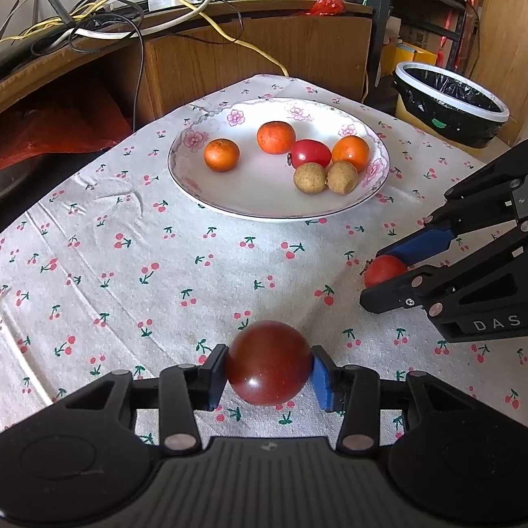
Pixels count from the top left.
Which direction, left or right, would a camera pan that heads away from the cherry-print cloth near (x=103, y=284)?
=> Right
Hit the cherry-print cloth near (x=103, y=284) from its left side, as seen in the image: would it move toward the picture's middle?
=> Yes
